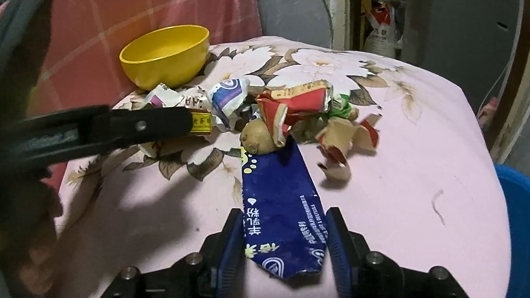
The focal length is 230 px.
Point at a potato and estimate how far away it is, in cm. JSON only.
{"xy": [256, 140], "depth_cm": 15.3}
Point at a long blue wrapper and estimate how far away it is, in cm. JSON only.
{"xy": [285, 231], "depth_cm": 11.1}
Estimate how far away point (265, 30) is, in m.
0.644
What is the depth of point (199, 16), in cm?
36.6
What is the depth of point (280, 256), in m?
0.101
